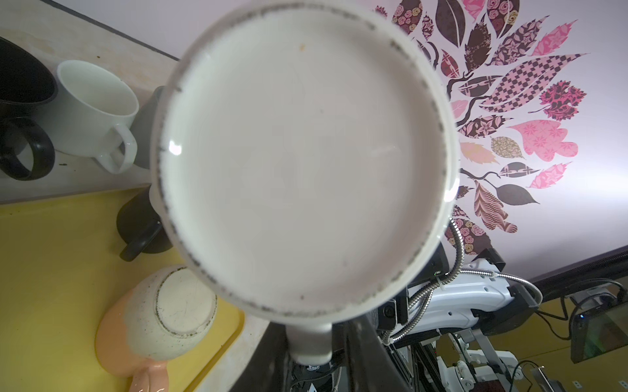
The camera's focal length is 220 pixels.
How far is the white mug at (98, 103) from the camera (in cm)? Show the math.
Real span ≈ 11.6 cm
Edge pixels: (76, 155), (112, 73)
Apparent span = √((112 - 76)² + (155 - 73)²) = 90 px
Depth = focal length × real span / apparent span = 220 × 11.6 / 90 = 28.4 cm
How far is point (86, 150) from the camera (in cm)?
29.7
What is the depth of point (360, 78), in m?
0.05
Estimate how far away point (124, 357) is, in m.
0.21
